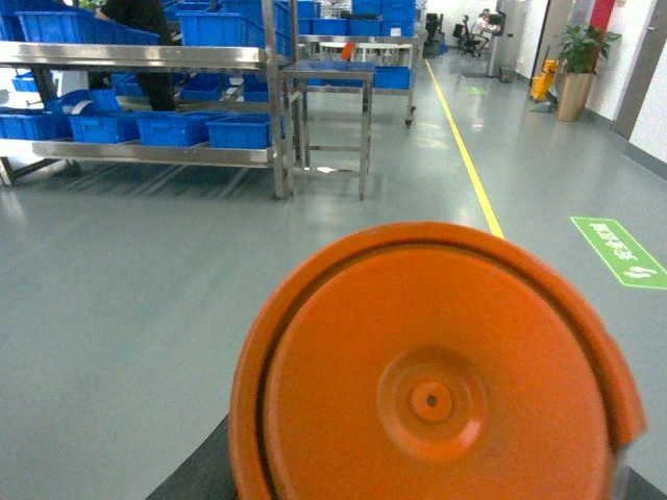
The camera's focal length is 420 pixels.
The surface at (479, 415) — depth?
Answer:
7.2 cm.
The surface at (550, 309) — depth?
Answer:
7.1 cm.
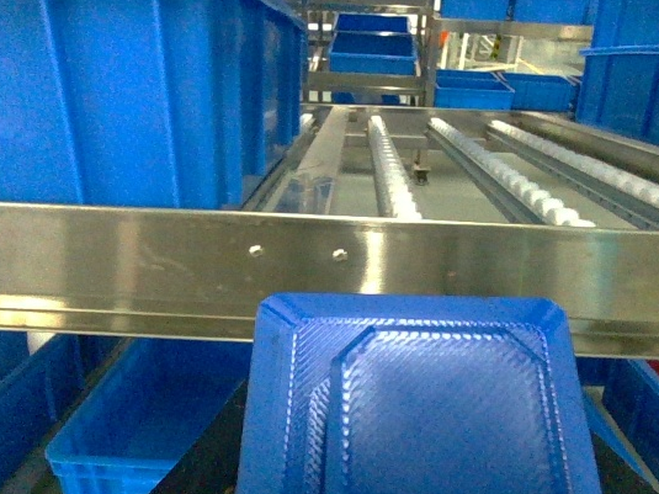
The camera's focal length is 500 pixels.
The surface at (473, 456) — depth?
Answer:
6.1 cm.
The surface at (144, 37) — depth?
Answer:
29.7 cm.
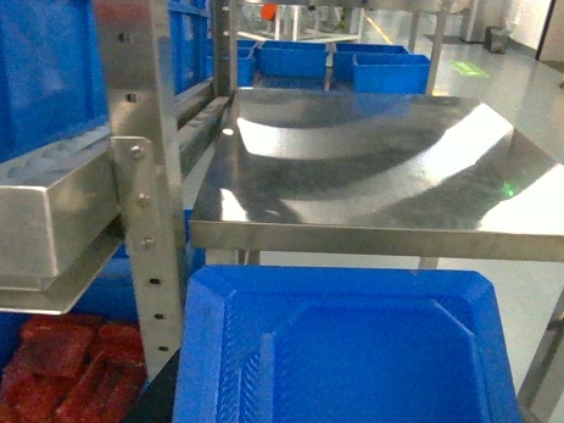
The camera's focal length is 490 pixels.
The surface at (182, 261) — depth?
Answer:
53.1 cm.
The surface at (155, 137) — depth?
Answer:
45.0 cm.
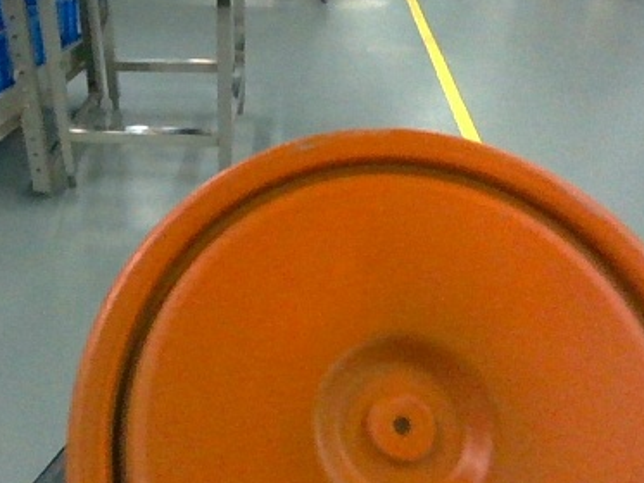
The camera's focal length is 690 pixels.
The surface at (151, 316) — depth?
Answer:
7.7 cm.
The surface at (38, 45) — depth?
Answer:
196.3 cm.
